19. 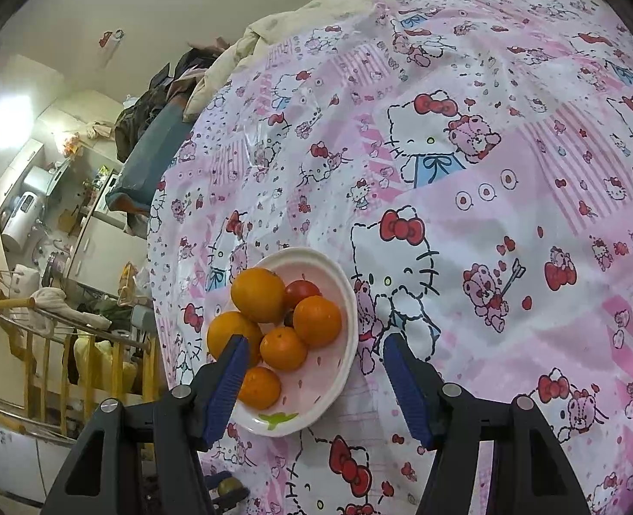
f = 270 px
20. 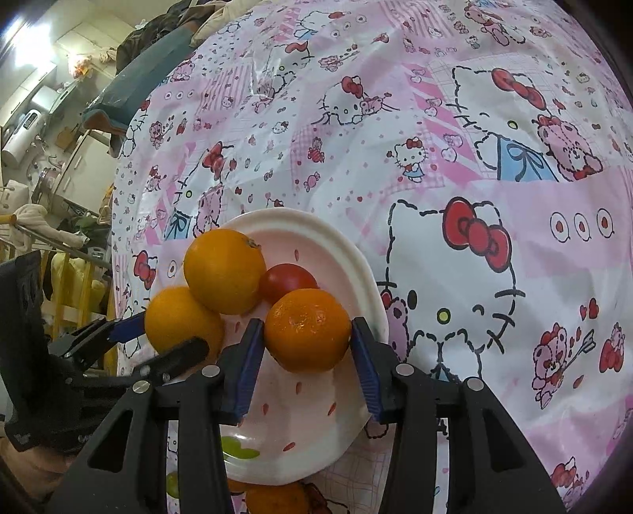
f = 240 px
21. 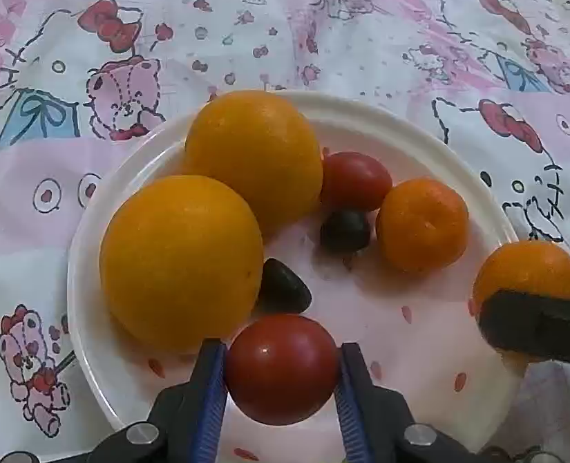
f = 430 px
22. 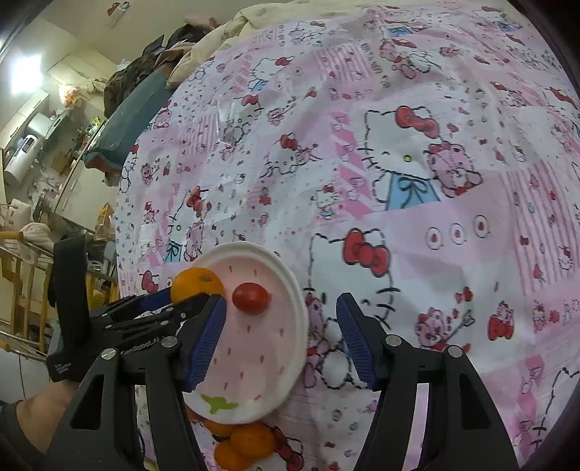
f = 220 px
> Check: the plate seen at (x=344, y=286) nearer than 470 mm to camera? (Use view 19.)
yes
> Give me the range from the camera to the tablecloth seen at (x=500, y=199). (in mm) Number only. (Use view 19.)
168
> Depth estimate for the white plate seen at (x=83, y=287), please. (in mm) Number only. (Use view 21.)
149
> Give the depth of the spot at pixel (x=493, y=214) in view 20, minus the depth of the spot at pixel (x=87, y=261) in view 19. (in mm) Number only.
-1652
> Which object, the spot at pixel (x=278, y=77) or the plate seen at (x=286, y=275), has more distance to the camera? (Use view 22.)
spot at pixel (x=278, y=77)
